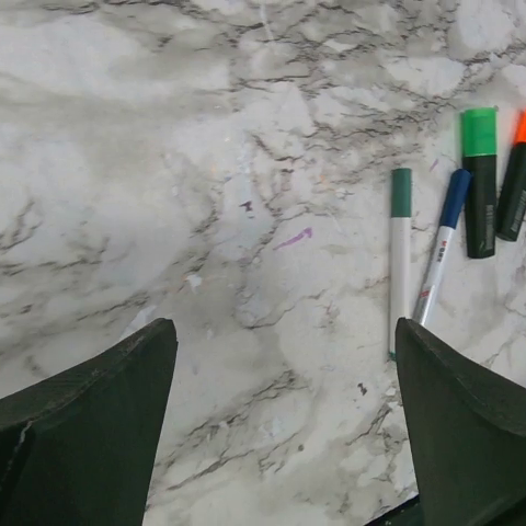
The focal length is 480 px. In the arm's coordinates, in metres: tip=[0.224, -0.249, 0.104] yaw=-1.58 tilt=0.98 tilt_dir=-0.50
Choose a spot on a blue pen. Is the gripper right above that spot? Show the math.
Blue pen: at (459, 181)
Going straight down, the gripper lands at: (176, 299)
Offset right in the image ~ 0.195 m
Offset up in the image ~ 0.070 m
Image right, in the arm's axes = (cos(yaw), sin(yaw)) = (cos(-1.58), sin(-1.58)) = (-0.009, -1.000)
Image up, in the arm's axes = (-sin(yaw), cos(yaw)) = (1.000, -0.009)
Move = offset right * image right + offset up * image up = 0.195 * (-0.009, -1.000) + 0.070 * (1.000, -0.009) = (0.068, -0.196) m
New position = tip + move = (0.224, -0.249) + (0.068, -0.196) = (0.292, -0.445) m
Length of the move = sqrt(0.068**2 + (-0.196)**2) = 0.207 m
Lined up (within 0.02 m)? 0.207 >= 0.02, so no
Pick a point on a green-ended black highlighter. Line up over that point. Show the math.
Green-ended black highlighter: at (479, 119)
Going straight down, the gripper lands at: (176, 299)
Offset right in the image ~ 0.208 m
Offset up in the image ~ 0.112 m
Image right, in the arm's axes = (cos(yaw), sin(yaw)) = (cos(-1.58), sin(-1.58)) = (-0.009, -1.000)
Image up, in the arm's axes = (-sin(yaw), cos(yaw)) = (1.000, -0.009)
Move = offset right * image right + offset up * image up = 0.208 * (-0.009, -1.000) + 0.112 * (1.000, -0.009) = (0.110, -0.209) m
New position = tip + move = (0.224, -0.249) + (0.110, -0.209) = (0.334, -0.458) m
Length of the move = sqrt(0.110**2 + (-0.209)**2) = 0.236 m
Lined up before moving (within 0.02 m)? 0.236 >= 0.02, so no
